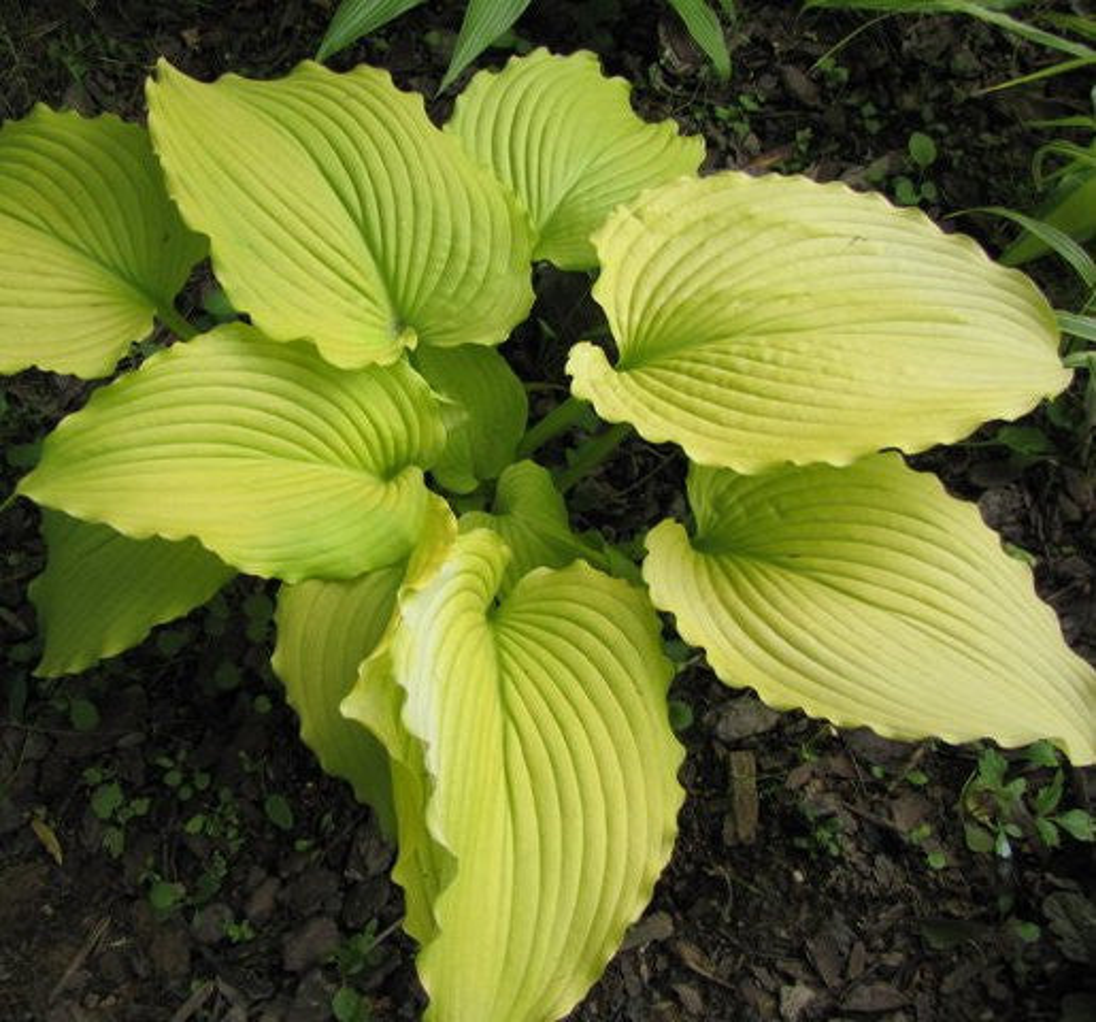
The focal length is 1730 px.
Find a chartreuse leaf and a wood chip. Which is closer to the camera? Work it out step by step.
Chartreuse leaf: at (807, 326), depth: about 79.0 cm
Wood chip: at (743, 799), depth: about 90.6 cm
Depths: 79.0 < 90.6
Closer to the camera: chartreuse leaf
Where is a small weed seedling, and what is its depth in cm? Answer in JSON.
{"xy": [1018, 805], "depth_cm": 91.0}
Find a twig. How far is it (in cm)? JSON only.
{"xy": [79, 957], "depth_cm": 86.0}
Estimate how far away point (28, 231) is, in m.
0.833
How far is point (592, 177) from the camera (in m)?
0.908
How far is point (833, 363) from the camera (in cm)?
77.8
